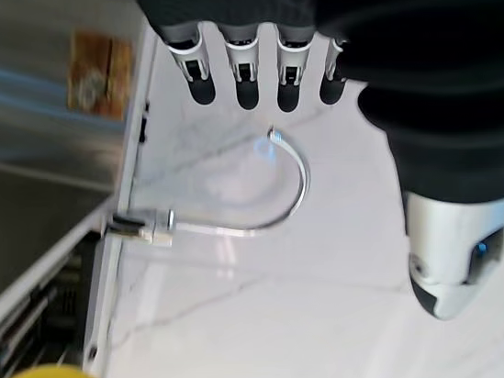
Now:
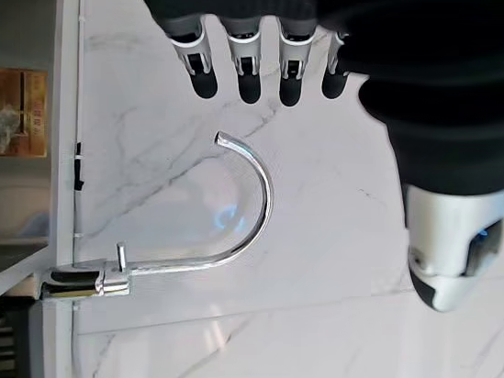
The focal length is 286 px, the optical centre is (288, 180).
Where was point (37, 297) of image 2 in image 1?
[102, 233]
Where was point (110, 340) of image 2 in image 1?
[147, 266]
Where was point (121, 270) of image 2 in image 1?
[168, 226]
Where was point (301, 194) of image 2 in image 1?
[332, 187]
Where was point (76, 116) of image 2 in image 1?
[150, 76]
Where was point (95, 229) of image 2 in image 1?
[150, 177]
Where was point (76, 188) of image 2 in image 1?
[140, 141]
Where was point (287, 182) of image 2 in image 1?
[322, 173]
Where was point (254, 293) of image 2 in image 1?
[268, 259]
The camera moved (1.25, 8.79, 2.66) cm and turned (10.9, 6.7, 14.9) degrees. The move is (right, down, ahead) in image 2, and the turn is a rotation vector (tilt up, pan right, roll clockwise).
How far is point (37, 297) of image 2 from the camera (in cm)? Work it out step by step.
In image 1: (102, 233)
Lens distortion: small
Corrected for the turn = (102, 233) rotated by (-10.9, -6.7, -14.9) degrees = (65, 360)
Parallax in y = 360 - 297 = 63 px
Pixels from centre = 360 - 180 = 180 px
Depth = (focal length * move down - pixels from centre * move ahead) / parallax = (286 * 8.79 - 180 * 2.66) / 63 = (2513.94 - 478.8) / 63 = 2035.14 / 63 = 32.3 cm
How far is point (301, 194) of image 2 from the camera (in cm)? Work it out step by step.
In image 1: (332, 187)
Lens distortion: small
Corrected for the turn = (332, 187) rotated by (-10.9, -6.7, -14.9) degrees = (306, 234)
Parallax in y = 234 - 194 = 40 px
Pixels from centre = 234 - 180 = 54 px
Depth = (focal length * move down - pixels from centre * move ahead) / parallax = (286 * 8.79 - 54 * 2.66) / 40 = (2513.94 - 143.64) / 40 = 2370.3 / 40 = 59.3 cm
